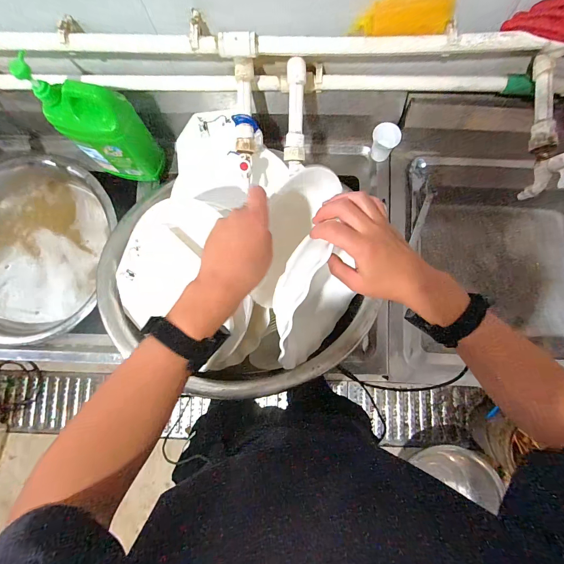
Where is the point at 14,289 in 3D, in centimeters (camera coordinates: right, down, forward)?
(-68.6, 2.2, 80.4)

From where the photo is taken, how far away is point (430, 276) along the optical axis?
36.4 cm

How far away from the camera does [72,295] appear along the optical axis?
2.657ft

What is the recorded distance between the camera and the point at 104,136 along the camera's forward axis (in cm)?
61.5

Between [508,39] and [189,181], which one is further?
[189,181]

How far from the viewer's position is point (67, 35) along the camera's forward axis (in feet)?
1.779

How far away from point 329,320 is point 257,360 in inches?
6.39

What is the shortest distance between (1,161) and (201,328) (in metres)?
0.844

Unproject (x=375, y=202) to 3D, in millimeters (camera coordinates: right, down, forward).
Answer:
(118, -100, 389)

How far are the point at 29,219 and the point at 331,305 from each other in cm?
81.7

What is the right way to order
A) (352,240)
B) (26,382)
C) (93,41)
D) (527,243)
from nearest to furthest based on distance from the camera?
(352,240), (93,41), (527,243), (26,382)

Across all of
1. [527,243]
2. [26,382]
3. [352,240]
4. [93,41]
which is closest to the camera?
[352,240]

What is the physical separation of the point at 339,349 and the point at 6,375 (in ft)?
5.963

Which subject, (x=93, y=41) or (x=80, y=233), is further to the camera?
(x=80, y=233)

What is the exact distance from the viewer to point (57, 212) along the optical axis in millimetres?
834

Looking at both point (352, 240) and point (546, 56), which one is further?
point (546, 56)

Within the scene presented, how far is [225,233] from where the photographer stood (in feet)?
1.150

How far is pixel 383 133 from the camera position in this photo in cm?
70.5

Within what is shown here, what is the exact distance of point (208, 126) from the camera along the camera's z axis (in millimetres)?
702

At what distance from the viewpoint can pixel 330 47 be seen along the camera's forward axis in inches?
21.49

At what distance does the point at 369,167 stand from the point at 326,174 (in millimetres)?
336

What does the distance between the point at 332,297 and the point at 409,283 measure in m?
0.251

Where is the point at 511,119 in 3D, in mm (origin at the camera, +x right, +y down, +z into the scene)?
(462, -325, 621)
